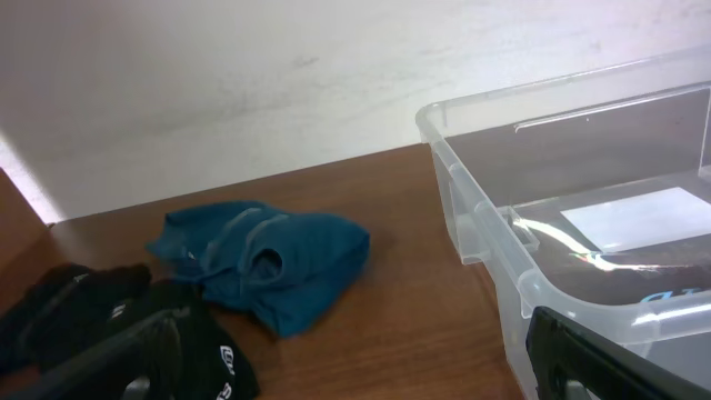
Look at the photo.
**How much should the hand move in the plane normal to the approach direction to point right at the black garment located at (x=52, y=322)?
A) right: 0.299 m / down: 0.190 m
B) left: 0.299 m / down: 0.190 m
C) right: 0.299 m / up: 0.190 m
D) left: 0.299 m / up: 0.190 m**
B

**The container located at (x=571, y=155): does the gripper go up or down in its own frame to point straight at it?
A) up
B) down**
B

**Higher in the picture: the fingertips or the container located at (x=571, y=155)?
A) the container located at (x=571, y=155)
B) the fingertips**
A

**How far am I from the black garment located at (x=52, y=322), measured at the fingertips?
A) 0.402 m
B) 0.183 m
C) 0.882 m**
A

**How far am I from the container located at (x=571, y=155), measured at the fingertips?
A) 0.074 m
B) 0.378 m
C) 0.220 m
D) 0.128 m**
B

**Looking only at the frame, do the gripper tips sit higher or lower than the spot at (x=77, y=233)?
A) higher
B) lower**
B

